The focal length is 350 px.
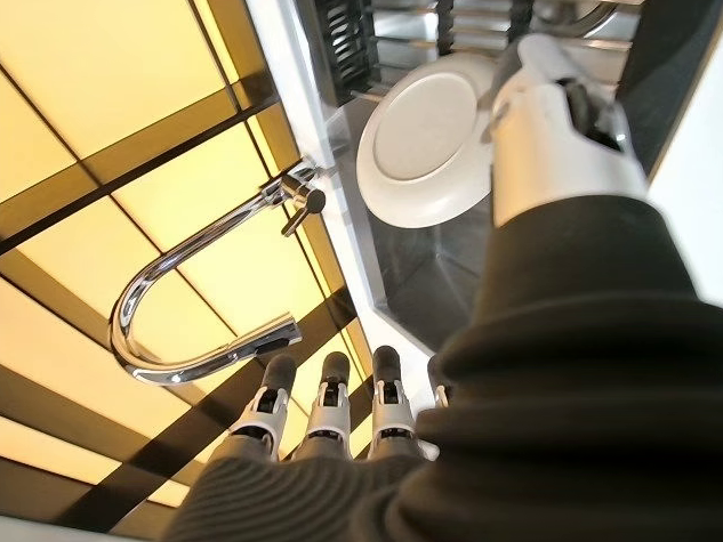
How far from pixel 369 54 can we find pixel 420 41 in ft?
0.221

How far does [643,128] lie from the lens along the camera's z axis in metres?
0.223

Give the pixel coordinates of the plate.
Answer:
(435,145)

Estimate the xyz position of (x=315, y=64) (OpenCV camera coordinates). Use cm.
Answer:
(-6.2, -27.8, 47.2)

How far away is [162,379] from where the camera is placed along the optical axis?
37.2 centimetres

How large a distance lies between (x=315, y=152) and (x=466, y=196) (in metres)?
0.335

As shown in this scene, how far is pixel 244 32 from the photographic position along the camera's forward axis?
487 mm

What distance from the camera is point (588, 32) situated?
0.942ft

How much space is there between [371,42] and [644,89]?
0.331 metres

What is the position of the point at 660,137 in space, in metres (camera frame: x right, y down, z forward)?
(0.181, -0.081, 0.217)

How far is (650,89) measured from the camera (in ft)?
0.693

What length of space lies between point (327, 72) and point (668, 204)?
0.408 m

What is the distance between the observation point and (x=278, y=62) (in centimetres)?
51.7

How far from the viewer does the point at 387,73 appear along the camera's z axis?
1.519 feet

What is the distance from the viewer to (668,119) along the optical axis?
20.9cm
